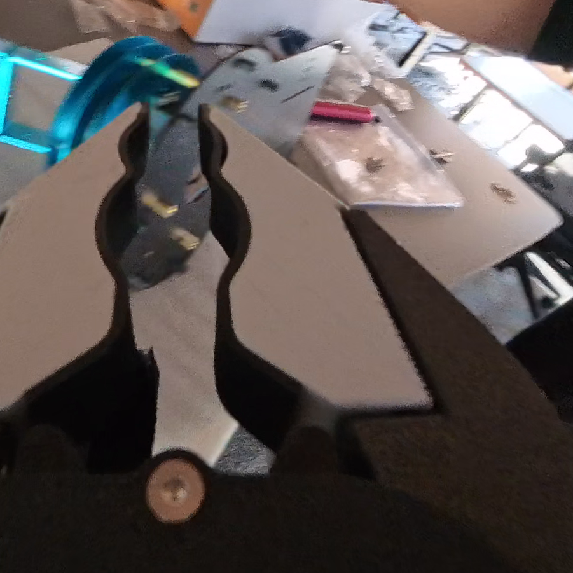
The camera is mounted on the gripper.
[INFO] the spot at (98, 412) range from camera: 7.8 cm
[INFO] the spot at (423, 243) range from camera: 54.1 cm
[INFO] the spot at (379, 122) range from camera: 66.1 cm
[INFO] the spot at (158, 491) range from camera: 5.8 cm
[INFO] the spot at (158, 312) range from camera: 32.1 cm
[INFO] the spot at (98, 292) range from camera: 7.7 cm
